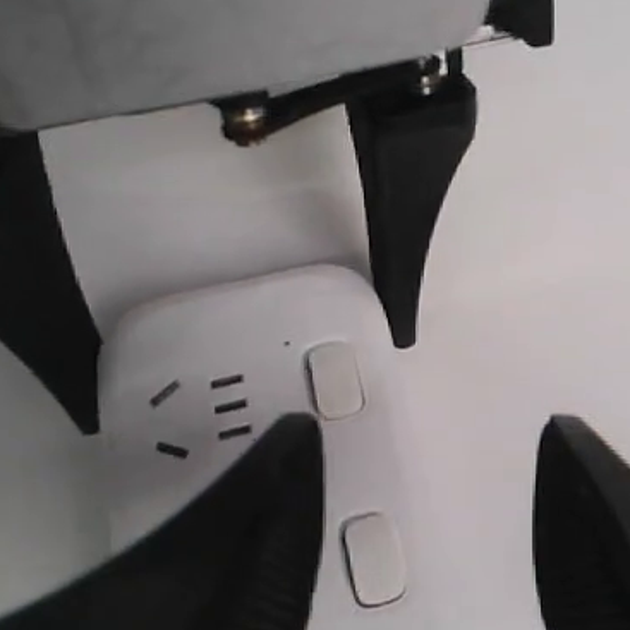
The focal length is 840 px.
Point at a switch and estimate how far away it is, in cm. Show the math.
Pixel: (330, 361)
Edges: (327, 343), (343, 417)
Size in the image = sqrt((343 - 327)**2 + (417 - 343)**2) = 76 px
True size ~ 1.9 cm
Depth = focal length * true size / size in the image = 840 * 1.9 / 76 = 21.0 cm
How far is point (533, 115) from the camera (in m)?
0.270
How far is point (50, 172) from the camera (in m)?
0.257
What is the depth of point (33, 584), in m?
0.210
